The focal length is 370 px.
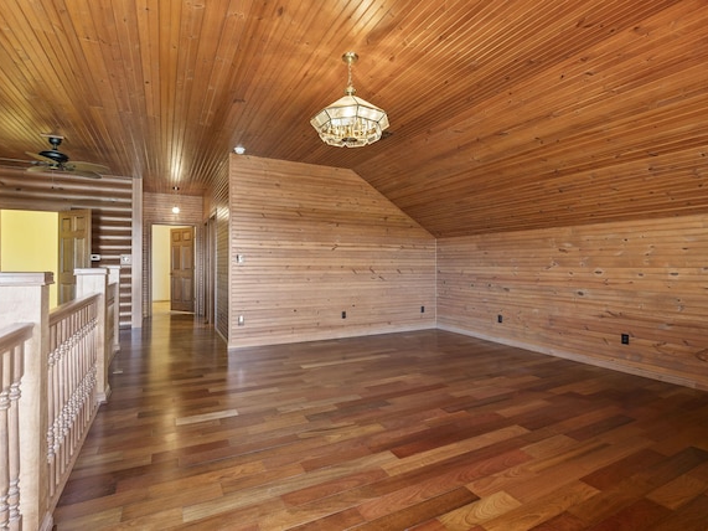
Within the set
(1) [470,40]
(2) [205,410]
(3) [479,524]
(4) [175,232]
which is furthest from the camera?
(4) [175,232]

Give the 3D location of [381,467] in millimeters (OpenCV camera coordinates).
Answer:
(159, 1198, 2220)

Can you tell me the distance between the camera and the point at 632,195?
3833mm

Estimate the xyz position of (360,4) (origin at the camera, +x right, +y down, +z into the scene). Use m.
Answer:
(0.03, -1.55, 2.21)

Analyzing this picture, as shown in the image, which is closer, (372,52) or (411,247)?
(372,52)

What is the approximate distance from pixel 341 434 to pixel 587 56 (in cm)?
311

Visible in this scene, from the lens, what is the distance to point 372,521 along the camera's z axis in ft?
5.77

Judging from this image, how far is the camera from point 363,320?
6.15 meters

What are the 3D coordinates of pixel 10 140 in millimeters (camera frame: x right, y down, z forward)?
(-4137, -1498, 4333)

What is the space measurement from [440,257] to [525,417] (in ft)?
13.5

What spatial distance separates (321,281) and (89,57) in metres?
3.88

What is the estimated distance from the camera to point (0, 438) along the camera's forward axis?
1189 millimetres

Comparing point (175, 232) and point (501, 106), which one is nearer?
point (501, 106)

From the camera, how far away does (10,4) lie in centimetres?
211

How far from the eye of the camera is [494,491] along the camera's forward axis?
2.02 m

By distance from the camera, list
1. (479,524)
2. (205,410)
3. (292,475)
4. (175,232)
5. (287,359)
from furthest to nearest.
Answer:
(175,232)
(287,359)
(205,410)
(292,475)
(479,524)

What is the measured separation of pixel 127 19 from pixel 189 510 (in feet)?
9.28

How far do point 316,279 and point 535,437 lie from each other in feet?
12.3

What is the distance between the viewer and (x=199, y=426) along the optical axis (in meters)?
2.69

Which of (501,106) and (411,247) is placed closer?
(501,106)

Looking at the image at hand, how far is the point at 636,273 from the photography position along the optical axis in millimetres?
4238

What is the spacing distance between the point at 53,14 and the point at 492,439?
391 centimetres

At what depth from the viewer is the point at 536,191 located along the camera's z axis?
4.43m
